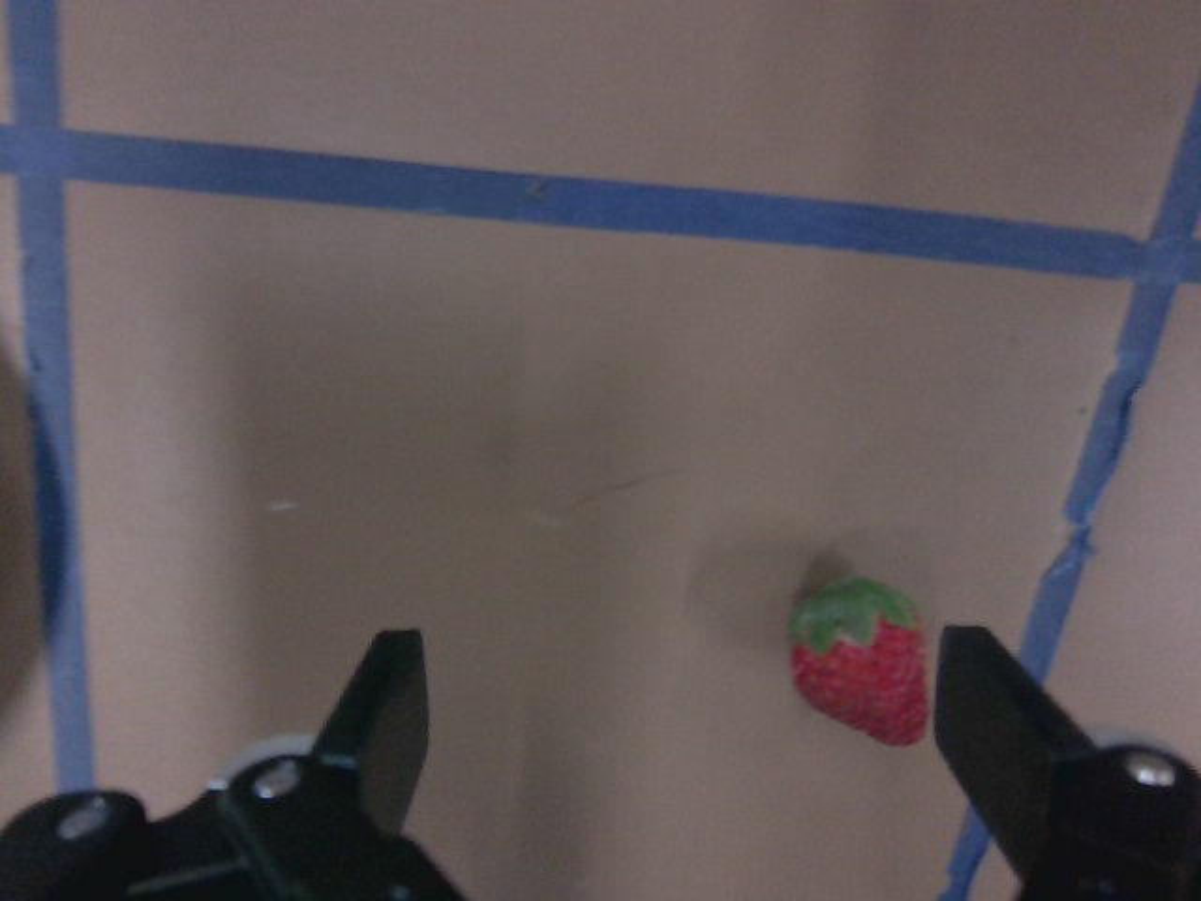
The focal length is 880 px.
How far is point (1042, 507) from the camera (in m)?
0.21
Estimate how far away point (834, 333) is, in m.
0.19
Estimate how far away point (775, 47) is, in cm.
17.3
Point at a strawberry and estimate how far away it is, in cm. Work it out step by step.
Location: (856, 633)
Endpoints: (852, 577), (863, 730)
Span in pixels = sqrt((863 - 852)**2 + (730 - 577)**2) = 153 px
Actual span ~ 3.4 cm
Depth = focal length * actual span / span in pixels = 880 * 3.4 / 153 = 19.6 cm
